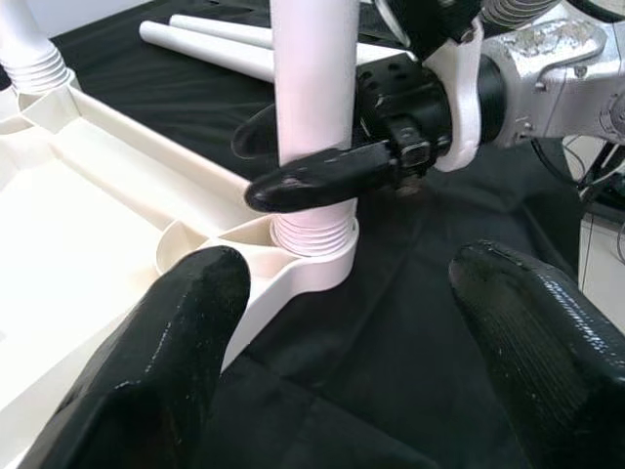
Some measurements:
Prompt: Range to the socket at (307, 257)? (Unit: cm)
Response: Depth: 23.0 centimeters.

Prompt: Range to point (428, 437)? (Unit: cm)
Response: Depth: 20.1 centimeters.

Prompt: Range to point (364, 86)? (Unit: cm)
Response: Depth: 19.3 centimeters.

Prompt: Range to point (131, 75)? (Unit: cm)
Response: Depth: 45.8 centimeters.

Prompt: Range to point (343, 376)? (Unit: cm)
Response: Depth: 22.5 centimeters.

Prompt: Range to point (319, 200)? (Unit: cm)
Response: Depth: 17.1 centimeters.

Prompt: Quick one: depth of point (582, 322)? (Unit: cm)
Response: It's 6.2 centimeters away.

